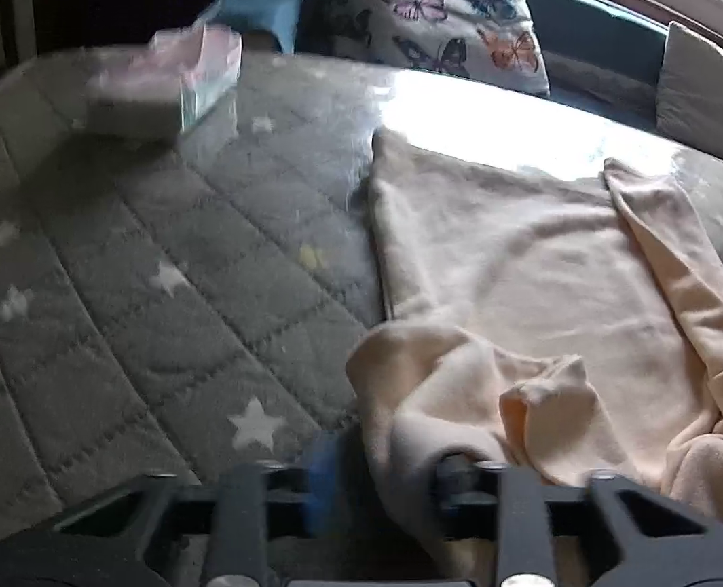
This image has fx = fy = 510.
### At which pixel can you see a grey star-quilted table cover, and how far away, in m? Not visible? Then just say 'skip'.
(107, 265), 0.251 meters

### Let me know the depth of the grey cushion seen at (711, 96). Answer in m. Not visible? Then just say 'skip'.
Close to 1.551 meters.

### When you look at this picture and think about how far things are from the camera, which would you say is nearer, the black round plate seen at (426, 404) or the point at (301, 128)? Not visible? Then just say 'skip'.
skip

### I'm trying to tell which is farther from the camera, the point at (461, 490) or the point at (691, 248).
I'd go with the point at (691, 248).

